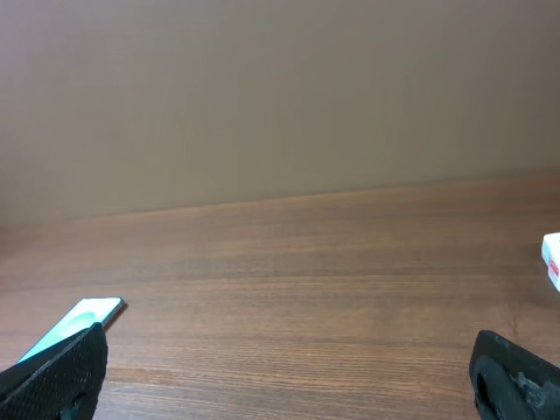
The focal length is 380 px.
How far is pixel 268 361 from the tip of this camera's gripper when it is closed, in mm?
264

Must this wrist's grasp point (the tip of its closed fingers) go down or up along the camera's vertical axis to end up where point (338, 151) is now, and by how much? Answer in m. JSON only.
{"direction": "up", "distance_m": 0.130}

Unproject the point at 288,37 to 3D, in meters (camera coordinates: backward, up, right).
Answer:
(-0.551, 0.252, 0.013)

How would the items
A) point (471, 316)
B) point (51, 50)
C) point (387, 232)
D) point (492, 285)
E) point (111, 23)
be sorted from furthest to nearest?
point (51, 50), point (111, 23), point (387, 232), point (492, 285), point (471, 316)

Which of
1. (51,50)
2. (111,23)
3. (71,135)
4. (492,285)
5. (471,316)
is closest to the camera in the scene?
(471,316)

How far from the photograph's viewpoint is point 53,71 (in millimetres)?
669

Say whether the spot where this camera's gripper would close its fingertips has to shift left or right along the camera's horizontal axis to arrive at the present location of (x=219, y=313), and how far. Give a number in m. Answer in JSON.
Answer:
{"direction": "left", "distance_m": 0.068}

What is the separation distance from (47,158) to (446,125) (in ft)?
2.442

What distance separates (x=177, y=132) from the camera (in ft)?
2.188

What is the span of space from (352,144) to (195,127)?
10.62 inches

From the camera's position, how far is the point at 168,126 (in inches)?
26.24

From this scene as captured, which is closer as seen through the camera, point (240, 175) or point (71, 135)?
point (240, 175)

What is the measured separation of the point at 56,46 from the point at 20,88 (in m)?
0.126

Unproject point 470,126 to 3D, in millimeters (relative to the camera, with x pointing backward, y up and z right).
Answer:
(-546, 122, 280)

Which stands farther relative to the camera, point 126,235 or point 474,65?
point 126,235

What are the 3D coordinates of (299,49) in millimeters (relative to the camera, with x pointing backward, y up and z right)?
(-554, 236, 29)

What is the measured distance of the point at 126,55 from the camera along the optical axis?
24.51 inches

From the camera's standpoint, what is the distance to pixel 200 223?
65.2cm

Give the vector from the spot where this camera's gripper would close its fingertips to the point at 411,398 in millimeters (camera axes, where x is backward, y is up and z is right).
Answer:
(-180, -104, 95)

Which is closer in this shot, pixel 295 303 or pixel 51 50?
pixel 295 303

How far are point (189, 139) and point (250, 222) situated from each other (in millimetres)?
189

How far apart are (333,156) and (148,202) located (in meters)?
0.379

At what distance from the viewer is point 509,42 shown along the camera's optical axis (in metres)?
0.486

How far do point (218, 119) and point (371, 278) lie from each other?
1.241 feet

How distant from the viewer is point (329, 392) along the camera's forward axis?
29.4 centimetres

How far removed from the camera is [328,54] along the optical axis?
0.548 meters

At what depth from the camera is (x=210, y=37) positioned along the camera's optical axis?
578 mm
